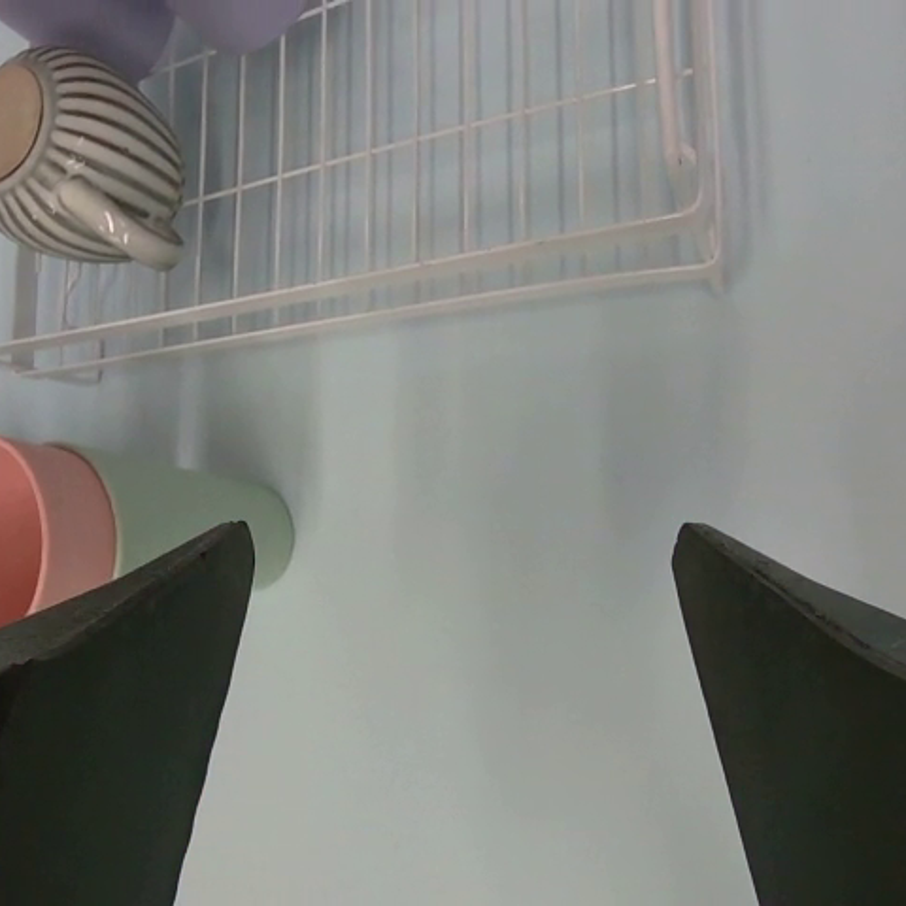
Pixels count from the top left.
**Suppose you stand behind the camera facing the same way. Which shoulder, left or right, is the ribbed cup farther from?**
right

**If someone accidentally deleted half the image and the ribbed cup survived, which half went, left or right?**
right

